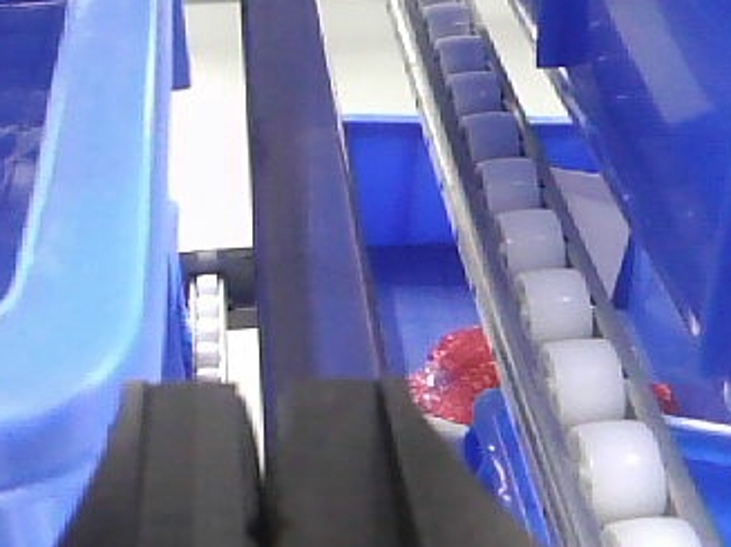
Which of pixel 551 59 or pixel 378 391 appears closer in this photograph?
pixel 378 391

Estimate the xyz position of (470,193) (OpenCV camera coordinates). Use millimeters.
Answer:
(45, -35, 481)

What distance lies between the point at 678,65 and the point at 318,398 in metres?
0.297

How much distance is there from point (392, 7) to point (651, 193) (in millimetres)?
287

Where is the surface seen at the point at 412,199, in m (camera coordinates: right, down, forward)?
(0.051, -0.081, 1.215)

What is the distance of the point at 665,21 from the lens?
37.6cm

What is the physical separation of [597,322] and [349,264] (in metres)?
0.095

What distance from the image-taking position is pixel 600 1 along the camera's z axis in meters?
0.450

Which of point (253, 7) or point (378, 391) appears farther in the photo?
point (253, 7)

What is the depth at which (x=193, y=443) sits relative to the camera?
98mm

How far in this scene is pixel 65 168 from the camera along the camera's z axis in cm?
16.1

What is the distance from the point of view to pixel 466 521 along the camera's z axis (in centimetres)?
9.0

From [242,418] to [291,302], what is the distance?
0.262 meters

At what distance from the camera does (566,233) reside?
0.454 m

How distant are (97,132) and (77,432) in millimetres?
57

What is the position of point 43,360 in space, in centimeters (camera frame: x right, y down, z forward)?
(-3.8, 1.1, 13.1)

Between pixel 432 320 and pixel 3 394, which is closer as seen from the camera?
pixel 3 394

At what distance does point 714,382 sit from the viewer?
36.2 cm

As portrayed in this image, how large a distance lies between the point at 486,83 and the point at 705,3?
0.199m

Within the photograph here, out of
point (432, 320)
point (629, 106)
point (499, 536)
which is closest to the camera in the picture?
point (499, 536)

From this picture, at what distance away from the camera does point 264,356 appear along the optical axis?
1.122ft

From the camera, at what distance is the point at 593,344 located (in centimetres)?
39.6

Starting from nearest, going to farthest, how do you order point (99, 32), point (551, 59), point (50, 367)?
point (50, 367) < point (99, 32) < point (551, 59)
